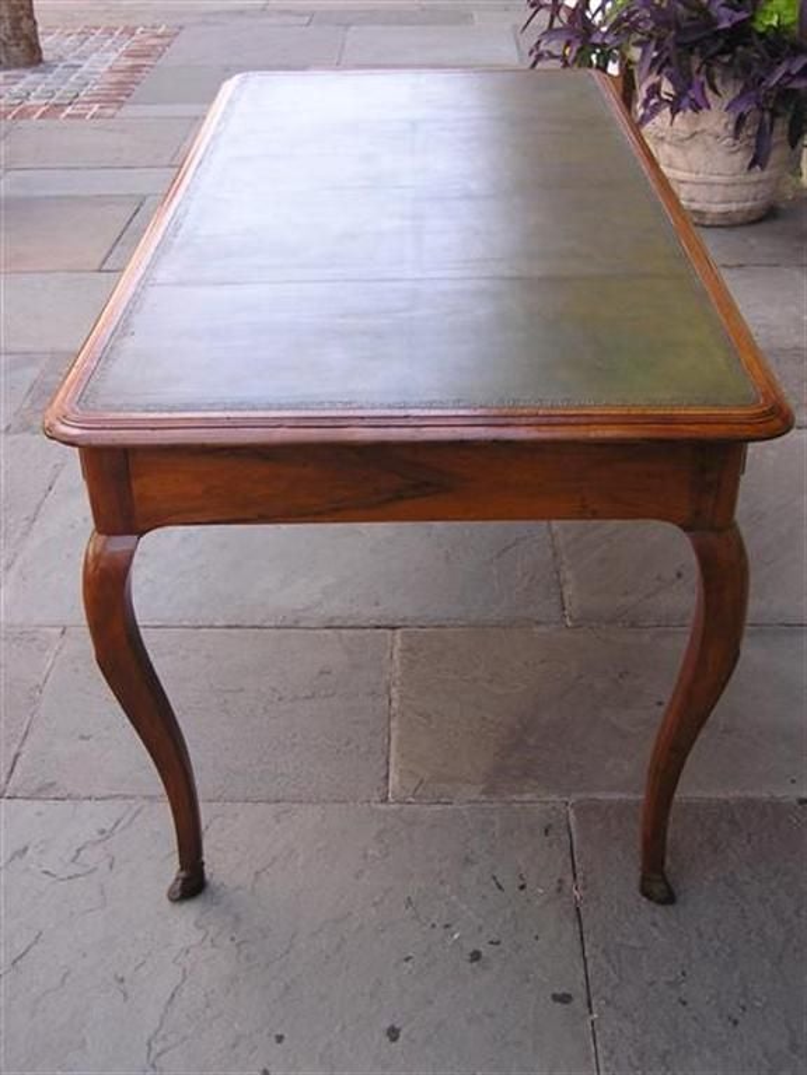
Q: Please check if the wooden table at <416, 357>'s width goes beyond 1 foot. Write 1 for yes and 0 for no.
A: 1
